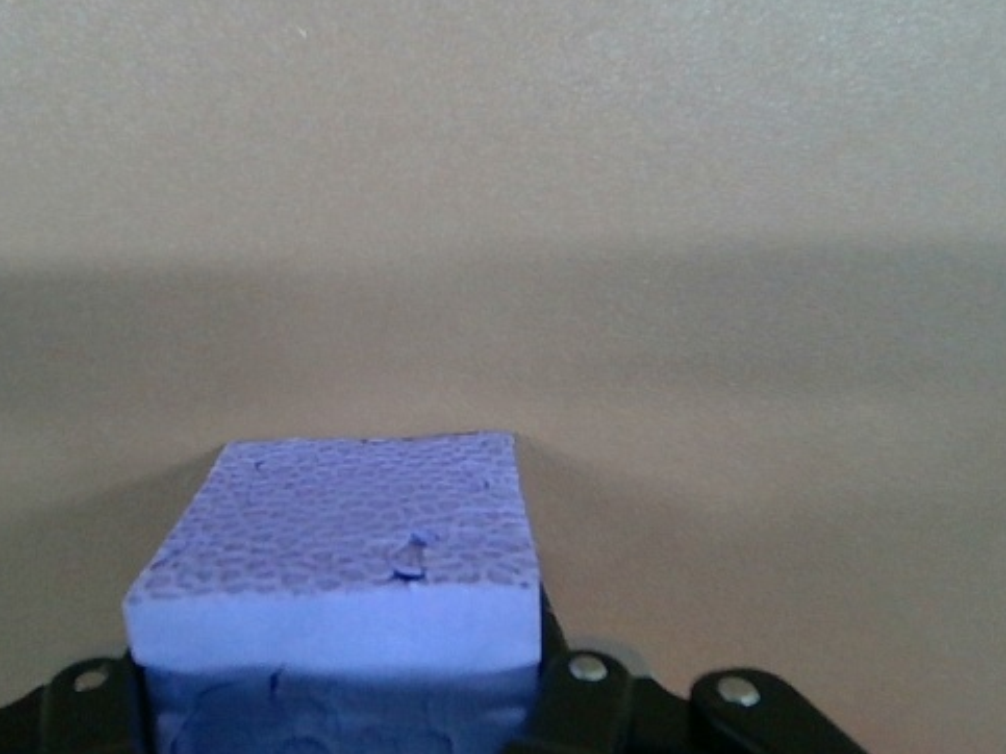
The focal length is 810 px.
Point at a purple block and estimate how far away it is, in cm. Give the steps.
Location: (334, 615)
Opposite edges: (128, 621), (538, 609)
Size in the image = √((538 - 128)² + (621 - 609)²) = 410 px
Physical size ≈ 5.6 cm
Distance from the camera = focal length · physical size / size in the image = 810 · 5.6 / 410 = 11.1 cm
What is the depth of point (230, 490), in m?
0.14
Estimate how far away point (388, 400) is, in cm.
16.9
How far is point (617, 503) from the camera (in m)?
0.17
